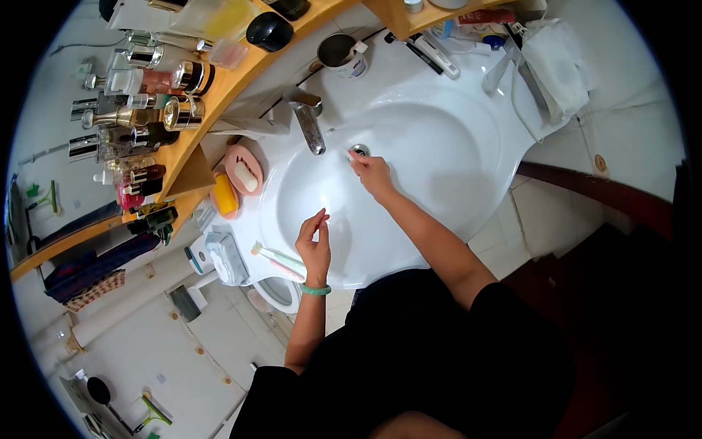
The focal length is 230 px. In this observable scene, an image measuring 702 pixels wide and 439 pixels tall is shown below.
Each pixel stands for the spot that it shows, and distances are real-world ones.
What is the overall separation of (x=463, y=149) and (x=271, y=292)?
138.3 cm

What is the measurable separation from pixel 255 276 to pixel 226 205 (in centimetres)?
26.2

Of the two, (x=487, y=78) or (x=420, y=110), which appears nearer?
(x=487, y=78)

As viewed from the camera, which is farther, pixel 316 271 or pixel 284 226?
pixel 284 226

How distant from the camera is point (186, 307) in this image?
1.123 meters

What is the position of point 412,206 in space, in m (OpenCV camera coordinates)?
(0.119, -0.020, 0.407)

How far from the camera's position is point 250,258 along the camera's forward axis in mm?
667

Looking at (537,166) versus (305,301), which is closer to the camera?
(305,301)

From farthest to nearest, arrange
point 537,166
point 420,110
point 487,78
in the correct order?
point 537,166 → point 420,110 → point 487,78

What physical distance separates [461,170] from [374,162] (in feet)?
0.636

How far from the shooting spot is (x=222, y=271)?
2.118ft

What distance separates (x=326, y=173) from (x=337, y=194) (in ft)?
0.224

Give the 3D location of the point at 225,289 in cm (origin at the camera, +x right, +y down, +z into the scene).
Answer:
(-94.9, 56.7, 150.3)

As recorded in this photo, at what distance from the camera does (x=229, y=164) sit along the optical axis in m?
0.543

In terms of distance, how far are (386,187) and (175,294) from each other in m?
1.501

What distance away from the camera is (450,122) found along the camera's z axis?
41.9 centimetres

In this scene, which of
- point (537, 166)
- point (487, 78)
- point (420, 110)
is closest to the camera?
point (487, 78)

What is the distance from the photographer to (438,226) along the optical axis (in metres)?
0.383

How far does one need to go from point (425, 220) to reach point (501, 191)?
0.211 m

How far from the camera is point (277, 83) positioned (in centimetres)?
41.0

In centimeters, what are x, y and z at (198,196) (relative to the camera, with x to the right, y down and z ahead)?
(-33.3, -4.5, 42.1)

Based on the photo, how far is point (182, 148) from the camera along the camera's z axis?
8.78 inches

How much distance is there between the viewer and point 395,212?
1.390ft
